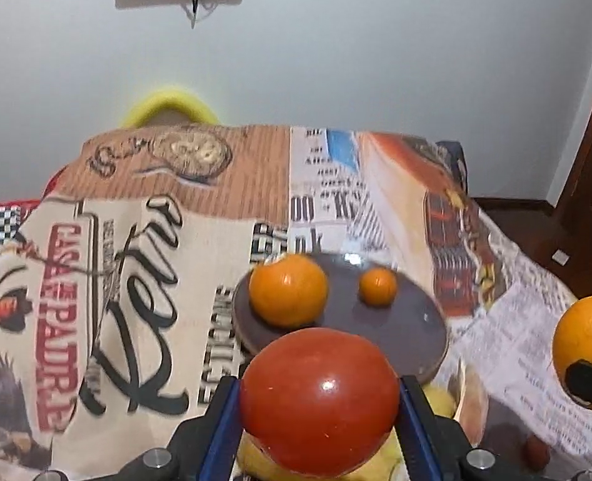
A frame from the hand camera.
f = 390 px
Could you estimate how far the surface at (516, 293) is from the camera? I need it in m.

about 0.397 m

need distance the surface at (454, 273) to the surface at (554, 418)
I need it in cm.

about 20.1 cm

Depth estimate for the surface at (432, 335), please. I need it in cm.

about 32.1 cm

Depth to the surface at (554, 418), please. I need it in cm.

about 25.9 cm

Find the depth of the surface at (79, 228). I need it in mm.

about 395 mm

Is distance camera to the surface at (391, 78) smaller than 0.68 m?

no

